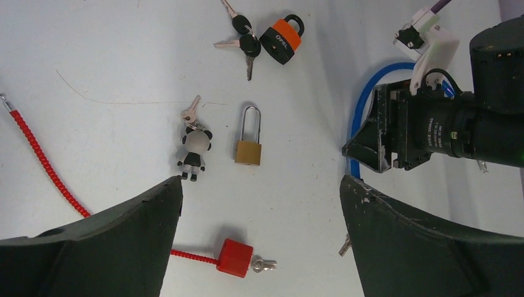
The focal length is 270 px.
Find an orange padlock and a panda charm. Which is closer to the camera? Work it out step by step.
Orange padlock: at (280, 40), depth ≈ 32.8 cm
Panda charm: at (197, 137), depth ≈ 28.1 cm
Depths: 28.1 < 32.8
Closer: panda charm
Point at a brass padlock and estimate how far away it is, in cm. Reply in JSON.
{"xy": [248, 148], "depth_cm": 30.8}
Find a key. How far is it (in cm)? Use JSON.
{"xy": [241, 21], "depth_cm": 32.6}
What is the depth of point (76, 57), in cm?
25.3
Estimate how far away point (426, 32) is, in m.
0.258
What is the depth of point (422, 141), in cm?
27.6
